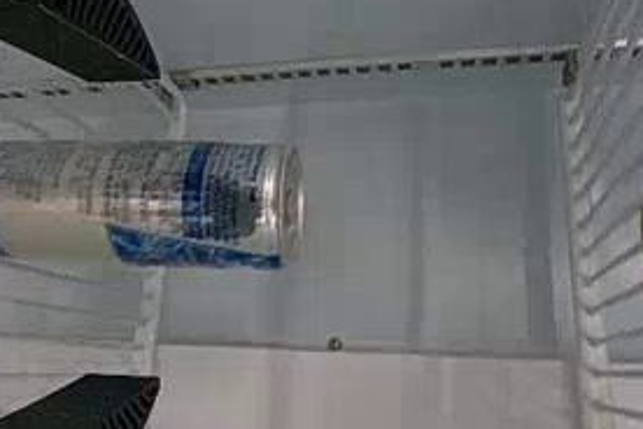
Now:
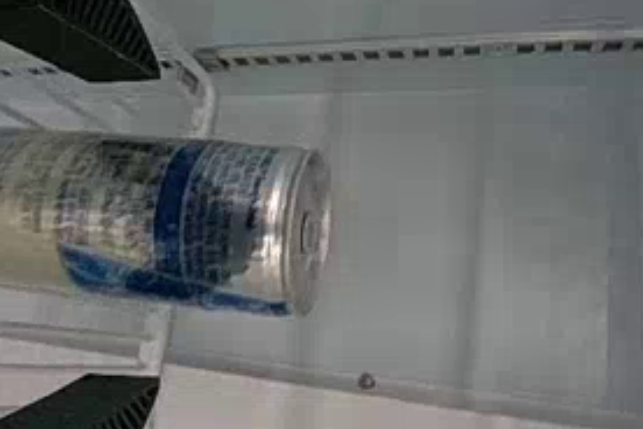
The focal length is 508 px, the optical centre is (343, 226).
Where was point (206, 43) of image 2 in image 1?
[181, 65]
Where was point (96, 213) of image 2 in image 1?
[136, 197]
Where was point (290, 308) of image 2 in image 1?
[282, 262]
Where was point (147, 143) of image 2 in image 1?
[167, 145]
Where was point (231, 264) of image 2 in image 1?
[239, 229]
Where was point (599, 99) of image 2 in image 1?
[508, 102]
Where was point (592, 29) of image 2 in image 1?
[496, 47]
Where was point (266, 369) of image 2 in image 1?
[249, 342]
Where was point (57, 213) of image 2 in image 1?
[105, 199]
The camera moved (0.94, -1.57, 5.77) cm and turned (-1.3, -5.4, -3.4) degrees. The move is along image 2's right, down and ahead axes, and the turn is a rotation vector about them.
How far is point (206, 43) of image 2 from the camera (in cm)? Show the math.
Match in image 1: (181, 65)
Lens distortion: small
Without the rotation = (181, 65) rotated by (1.3, 5.4, 3.4) degrees = (241, 48)
Parallax in x = 241 - 206 = 35 px
Pixels from centre = 241 - 343 = -102 px
Depth = (focal length * move right - pixels from centre * move ahead) / parallax = (508 * 0.94 - (-102) * 5.77) / 35 = (477.52 - (-588.54)) / 35 = 1066.06 / 35 = 30.5 cm
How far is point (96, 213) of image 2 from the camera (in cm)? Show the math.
Match in image 1: (136, 197)
Lens distortion: small
Without the rotation = (136, 197) rotated by (1.3, 5.4, 3.4) degrees = (192, 176)
Parallax in x = 192 - 96 = 96 px
Pixels from centre = 192 - 343 = -151 px
Depth = (focal length * move right - pixels from centre * move ahead) / parallax = (508 * 0.94 - (-151) * 5.77) / 96 = (477.52 - (-871.27)) / 96 = 1348.79 / 96 = 14.0 cm
